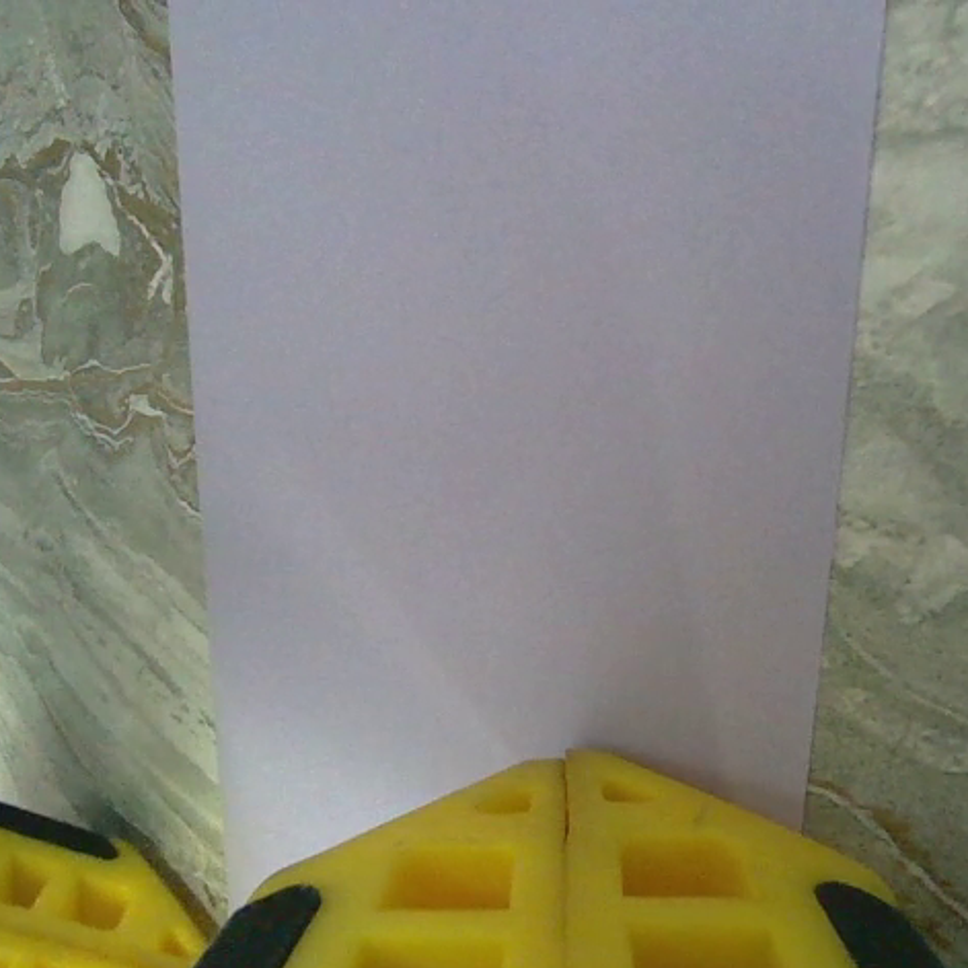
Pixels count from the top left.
How far do I shift left or right to line up with the paper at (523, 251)? Left by 0.5 centimeters.
For the gripper to line up with the paper, what vertical move in the gripper's frame is needed? Up by 5.8 centimeters.
Along the tool's pointing axis, how far past the tip is the paper? ~2.3 centimeters.
